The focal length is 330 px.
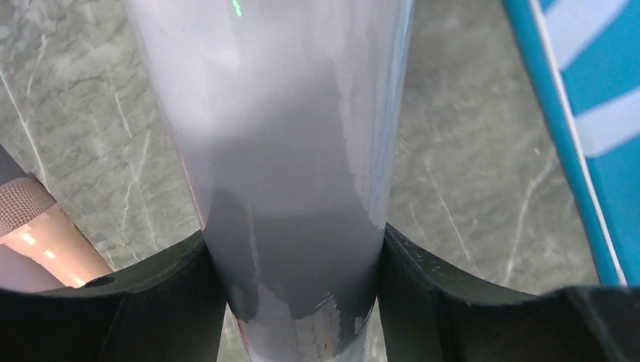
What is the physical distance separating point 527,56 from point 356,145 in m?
0.165

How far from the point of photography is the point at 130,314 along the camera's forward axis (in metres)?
0.062

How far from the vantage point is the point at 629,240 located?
21.6 centimetres

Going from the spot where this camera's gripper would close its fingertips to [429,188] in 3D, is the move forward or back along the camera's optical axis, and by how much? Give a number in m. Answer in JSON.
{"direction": "forward", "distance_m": 0.078}

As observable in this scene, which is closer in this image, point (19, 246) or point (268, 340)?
point (268, 340)

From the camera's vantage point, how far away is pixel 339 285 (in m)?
0.094

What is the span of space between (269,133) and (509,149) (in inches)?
7.85

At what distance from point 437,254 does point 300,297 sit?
0.188 meters

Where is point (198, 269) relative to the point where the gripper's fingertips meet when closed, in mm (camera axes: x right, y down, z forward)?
(-30, 8, -52)

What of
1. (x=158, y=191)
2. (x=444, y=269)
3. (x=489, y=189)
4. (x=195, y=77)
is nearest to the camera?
(x=195, y=77)

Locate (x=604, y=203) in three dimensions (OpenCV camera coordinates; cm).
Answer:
(18.2, 1.3, 20.6)

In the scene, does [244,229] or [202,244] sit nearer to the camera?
[244,229]

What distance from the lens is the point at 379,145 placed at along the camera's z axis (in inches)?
3.00

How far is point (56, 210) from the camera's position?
25.5 centimetres

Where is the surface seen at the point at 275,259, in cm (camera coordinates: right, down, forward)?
(-1.1, 1.9, 8.3)

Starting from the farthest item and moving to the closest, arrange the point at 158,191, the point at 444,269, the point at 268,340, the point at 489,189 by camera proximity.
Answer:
the point at 158,191, the point at 489,189, the point at 268,340, the point at 444,269

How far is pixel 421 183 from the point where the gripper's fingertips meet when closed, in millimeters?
110

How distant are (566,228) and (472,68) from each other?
0.461 ft

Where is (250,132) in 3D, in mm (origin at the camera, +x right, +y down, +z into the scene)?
(-13, -10, 64)

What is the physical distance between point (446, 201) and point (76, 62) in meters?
0.263

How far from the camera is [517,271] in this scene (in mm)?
254

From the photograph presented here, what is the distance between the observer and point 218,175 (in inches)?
2.83

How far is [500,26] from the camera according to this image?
179 mm

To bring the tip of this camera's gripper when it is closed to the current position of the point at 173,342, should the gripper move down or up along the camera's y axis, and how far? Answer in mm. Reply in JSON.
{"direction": "down", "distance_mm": 23}

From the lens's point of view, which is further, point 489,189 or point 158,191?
point 158,191

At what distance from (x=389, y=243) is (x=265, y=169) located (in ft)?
0.192

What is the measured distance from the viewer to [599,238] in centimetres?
22.0
